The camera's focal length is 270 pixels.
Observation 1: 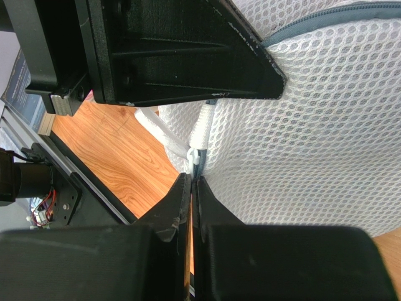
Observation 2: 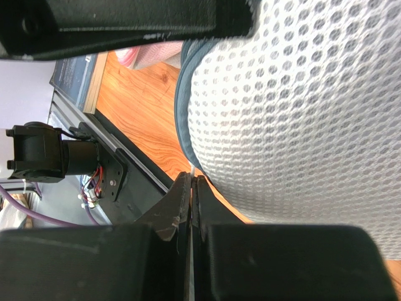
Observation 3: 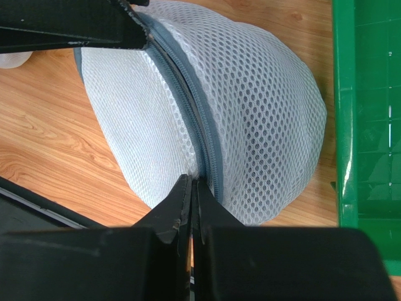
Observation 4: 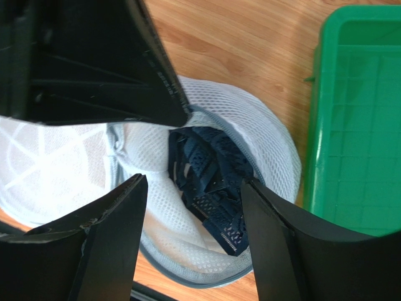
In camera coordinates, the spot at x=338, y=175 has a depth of 28 cm.
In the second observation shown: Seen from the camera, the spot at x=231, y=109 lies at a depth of 10 cm.
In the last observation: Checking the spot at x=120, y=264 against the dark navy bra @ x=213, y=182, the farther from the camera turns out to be the dark navy bra @ x=213, y=182.
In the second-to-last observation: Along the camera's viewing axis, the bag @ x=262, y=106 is 15 cm out.
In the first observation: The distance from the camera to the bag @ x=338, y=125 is 13 cm.
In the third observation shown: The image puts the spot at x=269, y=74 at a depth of 15 cm.
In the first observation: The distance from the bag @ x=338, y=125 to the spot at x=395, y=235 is 14 cm.
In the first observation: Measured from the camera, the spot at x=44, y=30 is 9 cm away.
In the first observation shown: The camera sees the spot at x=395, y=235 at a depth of 22 cm.
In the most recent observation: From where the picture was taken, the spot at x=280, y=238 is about 8 cm away.
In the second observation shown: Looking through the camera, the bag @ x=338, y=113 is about 10 cm away.
